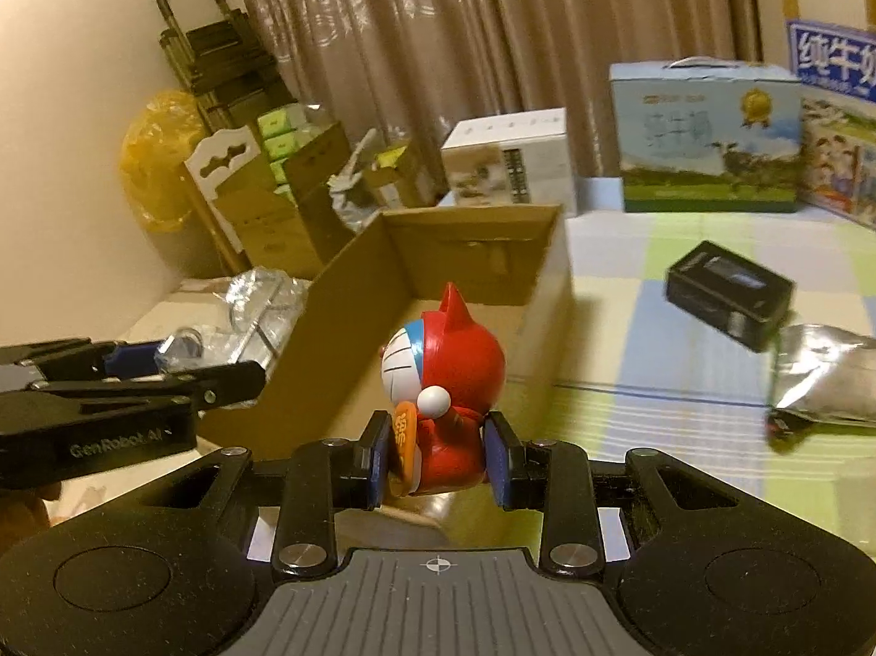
Operator: The toy located at 443,362 — how wide is it in reality?
[A] 8.7 cm [B] 2.3 cm [C] 5.6 cm [D] 3.6 cm
Robot: [D] 3.6 cm
Operator: Guess the length of the toy located at 443,362.
[A] 5.5 cm [B] 3.3 cm
Robot: [A] 5.5 cm
Operator: Depth to the box located at 708,133, please.
[A] 14.4 cm [B] 50.9 cm [C] 33.4 cm [D] 21.9 cm
Robot: [B] 50.9 cm
Operator: Measure how far the toy located at 443,362 and the box located at 708,133 are from each other.
[A] 37.8 cm [B] 58.0 cm [C] 24.6 cm
Robot: [B] 58.0 cm
